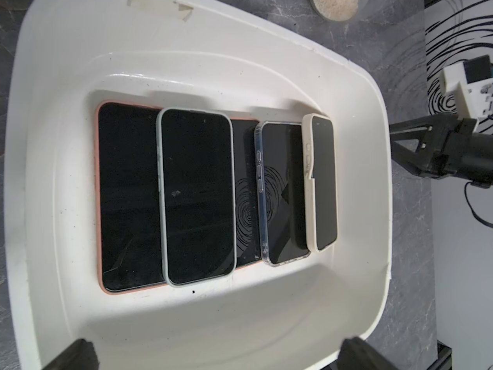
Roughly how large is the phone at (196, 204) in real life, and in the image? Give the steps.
True size ≈ 14.5 cm
Edge pixels: (194, 110), (199, 280)
Size in pixels = sqrt((199 - 194)^2 + (280 - 110)^2) = 170 px
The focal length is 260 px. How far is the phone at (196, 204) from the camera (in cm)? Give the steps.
Depth = focal length * true size / size in pixels = 260 * 14.5 / 170 = 22.2 cm
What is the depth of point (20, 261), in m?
0.129
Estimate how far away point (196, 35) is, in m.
0.202
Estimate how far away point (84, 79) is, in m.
0.202
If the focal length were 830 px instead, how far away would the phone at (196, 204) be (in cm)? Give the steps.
Depth = focal length * true size / size in pixels = 830 * 14.5 / 170 = 70.8 cm
